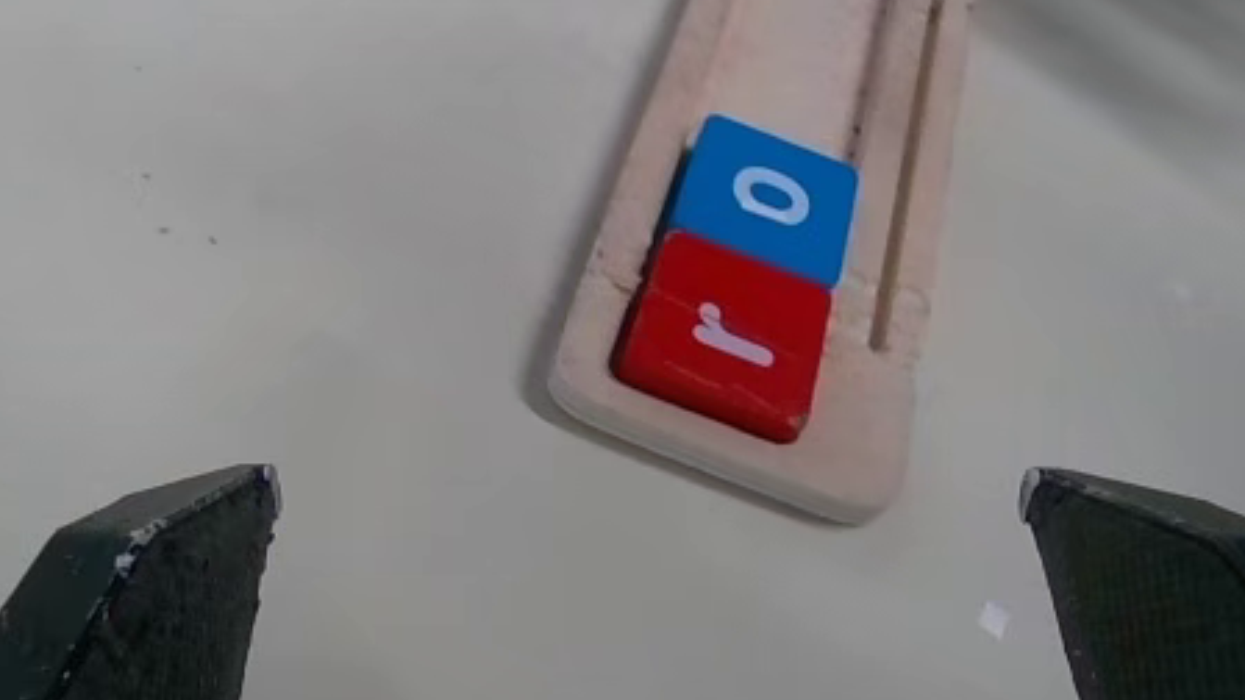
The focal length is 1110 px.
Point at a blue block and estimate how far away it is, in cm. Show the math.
Location: (765, 198)
Opposite edges: (688, 169), (849, 230)
Apparent span = √((849 − 688)² + (230 − 169)²) = 172 px
Real span ≈ 3.1 cm
Distance from the camera = focal length × real span / apparent span = 1110 × 3.1 / 172 = 20.0 cm
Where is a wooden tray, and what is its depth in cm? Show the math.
Location: (821, 34)
Opposite edges: (641, 129), (938, 240)
Apparent span = √((938 − 641)² + (240 − 129)²) = 317 px
Real span ≈ 6.0 cm
Distance from the camera = focal length × real span / apparent span = 1110 × 6.0 / 317 = 21.0 cm
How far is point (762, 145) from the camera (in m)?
0.202
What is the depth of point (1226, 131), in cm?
24.6
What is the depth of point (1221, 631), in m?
0.073
